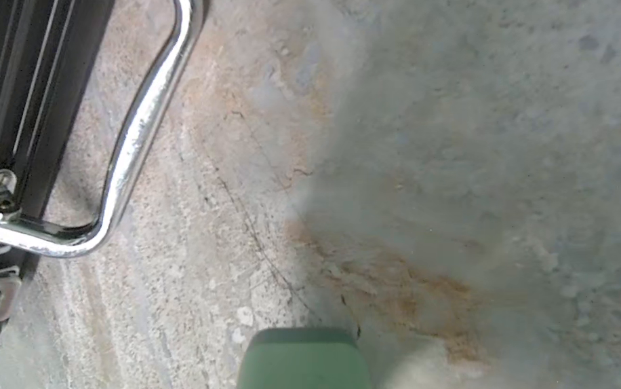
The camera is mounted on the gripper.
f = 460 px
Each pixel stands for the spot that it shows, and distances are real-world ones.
direct distance the spot at pixel (183, 235)–the spot at pixel (125, 258) - 3.3 centimeters.
real distance the spot at pixel (218, 17) to the spot at pixel (447, 114) - 7.3 centimeters.
nearest to cam (the spot at pixel (472, 309)|the spot at pixel (218, 17)) - The spot at pixel (472, 309).
nearest to cam (the spot at pixel (471, 127)|the spot at pixel (183, 235)) - The spot at pixel (471, 127).
